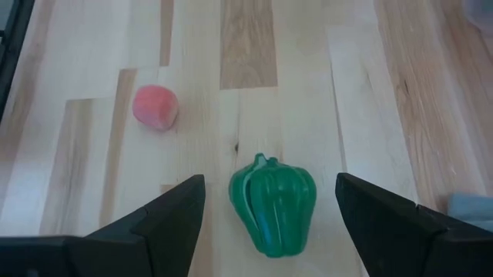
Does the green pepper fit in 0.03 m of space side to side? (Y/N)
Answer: N.
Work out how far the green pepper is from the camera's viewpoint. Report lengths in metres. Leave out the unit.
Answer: 0.134
